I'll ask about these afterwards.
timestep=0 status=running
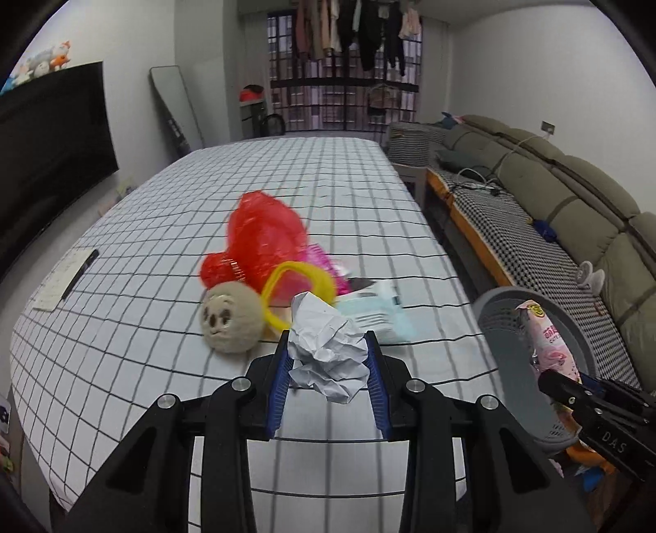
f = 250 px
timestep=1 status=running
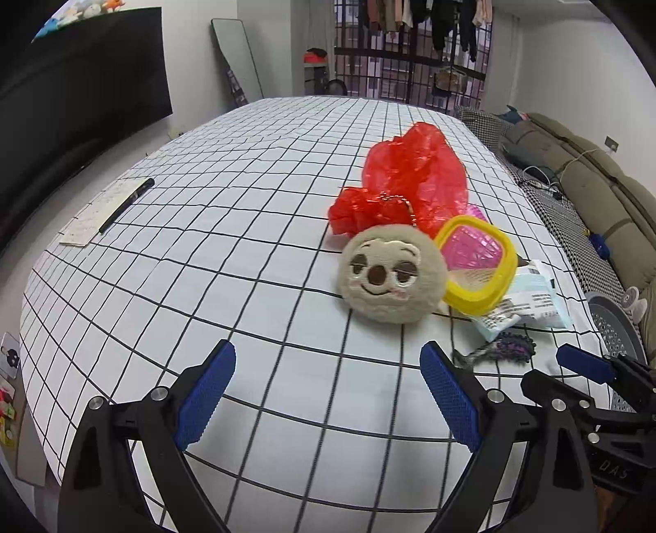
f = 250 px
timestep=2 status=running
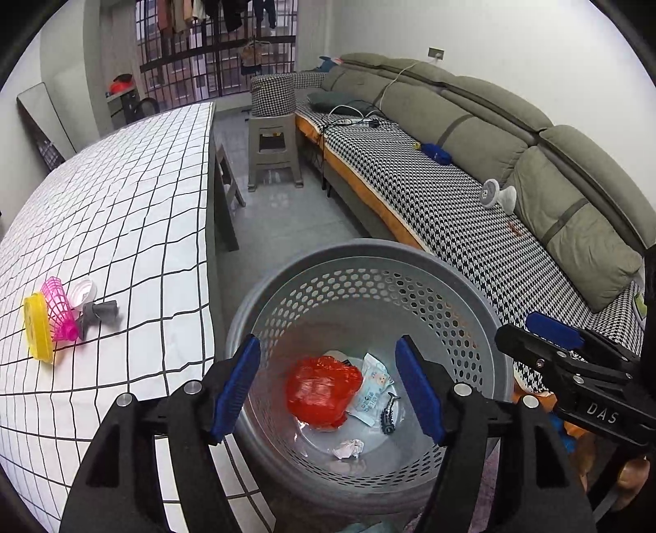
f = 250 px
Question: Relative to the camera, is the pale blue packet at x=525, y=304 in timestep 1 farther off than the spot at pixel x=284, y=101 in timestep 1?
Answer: No.

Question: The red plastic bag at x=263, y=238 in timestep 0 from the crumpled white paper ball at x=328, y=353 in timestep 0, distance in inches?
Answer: 6.4

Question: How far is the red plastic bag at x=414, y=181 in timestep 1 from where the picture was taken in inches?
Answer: 6.3

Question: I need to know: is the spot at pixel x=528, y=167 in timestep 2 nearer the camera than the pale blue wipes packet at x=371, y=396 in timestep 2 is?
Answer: No.

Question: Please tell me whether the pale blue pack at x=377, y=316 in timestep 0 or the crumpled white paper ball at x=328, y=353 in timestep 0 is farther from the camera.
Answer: pale blue pack

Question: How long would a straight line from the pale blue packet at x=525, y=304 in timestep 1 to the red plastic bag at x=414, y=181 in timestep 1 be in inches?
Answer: 4.8

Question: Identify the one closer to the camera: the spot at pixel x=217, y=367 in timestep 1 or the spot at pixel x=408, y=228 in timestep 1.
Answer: spot at pixel x=217, y=367 in timestep 1

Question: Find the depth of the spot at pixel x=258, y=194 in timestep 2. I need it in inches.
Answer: 60.8

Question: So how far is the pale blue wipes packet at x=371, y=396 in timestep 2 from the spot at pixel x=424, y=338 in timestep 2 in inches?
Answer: 5.6

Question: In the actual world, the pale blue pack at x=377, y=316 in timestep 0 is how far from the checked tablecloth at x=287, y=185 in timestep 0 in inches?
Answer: 16.2

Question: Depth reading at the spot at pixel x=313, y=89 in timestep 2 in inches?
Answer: 84.5

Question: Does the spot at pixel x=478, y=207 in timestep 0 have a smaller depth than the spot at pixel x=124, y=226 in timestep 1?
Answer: No.

